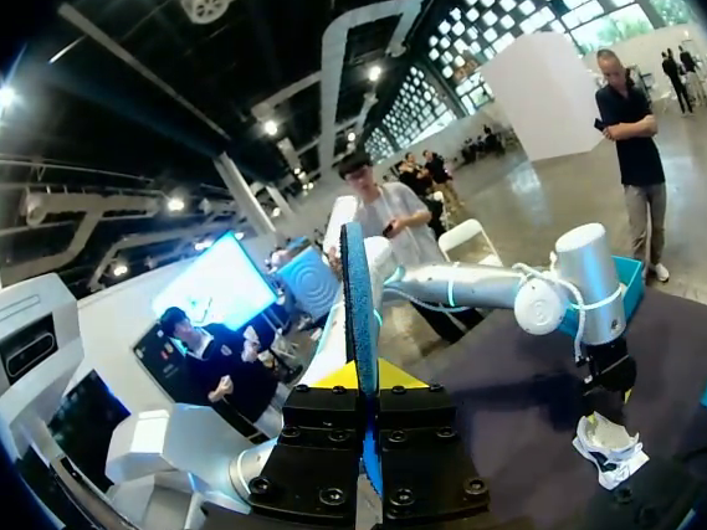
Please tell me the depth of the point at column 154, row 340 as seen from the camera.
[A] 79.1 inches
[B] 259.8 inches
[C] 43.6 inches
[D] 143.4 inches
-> A
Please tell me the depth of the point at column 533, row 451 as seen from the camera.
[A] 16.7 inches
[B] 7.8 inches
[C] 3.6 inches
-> A
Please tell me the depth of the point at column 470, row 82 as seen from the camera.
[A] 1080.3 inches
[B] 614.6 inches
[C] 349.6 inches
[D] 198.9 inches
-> D
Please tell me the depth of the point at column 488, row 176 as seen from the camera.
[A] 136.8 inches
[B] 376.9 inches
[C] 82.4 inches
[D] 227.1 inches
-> D
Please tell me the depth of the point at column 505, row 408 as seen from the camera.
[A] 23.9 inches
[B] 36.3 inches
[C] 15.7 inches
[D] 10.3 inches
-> A
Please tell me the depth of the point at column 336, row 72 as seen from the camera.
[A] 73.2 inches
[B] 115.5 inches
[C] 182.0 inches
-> C
